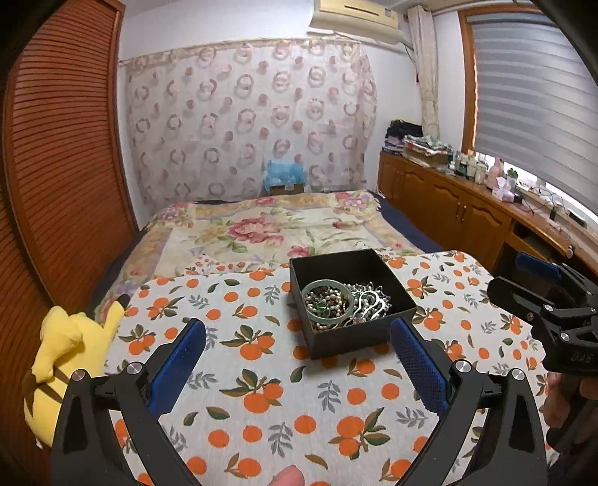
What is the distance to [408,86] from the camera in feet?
5.569

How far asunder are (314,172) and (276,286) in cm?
192.6

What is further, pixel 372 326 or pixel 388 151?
pixel 388 151

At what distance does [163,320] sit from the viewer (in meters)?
0.284

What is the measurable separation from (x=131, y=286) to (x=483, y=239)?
179.2cm

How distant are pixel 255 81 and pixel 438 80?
1.709m

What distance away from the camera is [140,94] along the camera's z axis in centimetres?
128.7

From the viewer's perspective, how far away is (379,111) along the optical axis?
1851mm

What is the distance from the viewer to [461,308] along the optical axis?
297mm

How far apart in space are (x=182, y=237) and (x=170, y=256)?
19.1cm

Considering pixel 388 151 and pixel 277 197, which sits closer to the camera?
pixel 277 197

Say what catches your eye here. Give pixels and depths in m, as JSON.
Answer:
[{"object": "jewelry box", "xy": [351, 298], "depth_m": 0.292}]

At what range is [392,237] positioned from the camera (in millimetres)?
1060

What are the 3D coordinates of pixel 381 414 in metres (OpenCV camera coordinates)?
(0.086, 0.166, 0.185)

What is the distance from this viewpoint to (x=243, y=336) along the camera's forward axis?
0.896 feet

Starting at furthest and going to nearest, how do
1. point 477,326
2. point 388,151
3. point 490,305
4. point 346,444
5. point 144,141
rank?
point 388,151 > point 144,141 > point 490,305 > point 477,326 > point 346,444

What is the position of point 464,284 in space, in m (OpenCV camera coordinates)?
(0.308, 0.055, 0.344)

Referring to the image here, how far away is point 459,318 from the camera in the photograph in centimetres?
28.1
